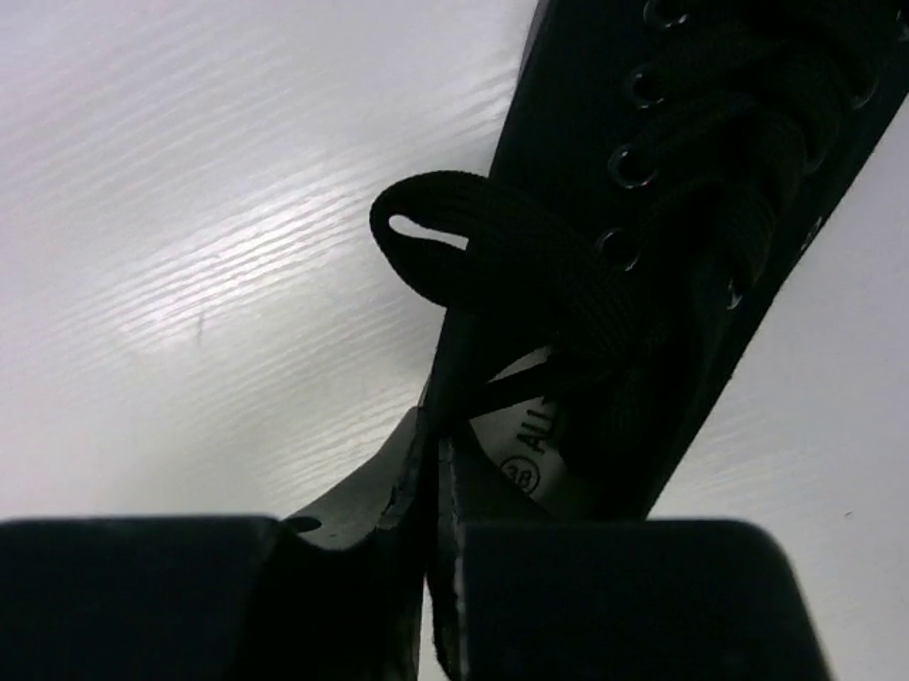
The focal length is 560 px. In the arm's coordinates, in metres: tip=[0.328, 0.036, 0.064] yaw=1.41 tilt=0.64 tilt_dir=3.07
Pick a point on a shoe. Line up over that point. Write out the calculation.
Shoe: pixel (686, 138)
Going straight down, the gripper lands at: (449, 376)
Gap right in the image ≈ 0.063 m
Gap up in the image ≈ 0.071 m
Image right, in the arm's axes = (cos(yaw), sin(yaw)) = (cos(1.41), sin(1.41)) = (0.160, 0.987)
Image up, in the arm's axes = (-sin(yaw), cos(yaw)) = (-0.987, 0.160)
Move = gap right * image right + gap up * image up = 0.063 * (0.160, 0.987) + 0.071 * (-0.987, 0.160) = (-0.060, 0.074) m
Goal = tip + move = (0.328, 0.036) + (-0.060, 0.074) = (0.268, 0.110) m
Length of the move = sqrt((-0.060)^2 + 0.074^2) = 0.095 m
Lined up to begin with (within 0.02 m)? 0.095 >= 0.02, so no
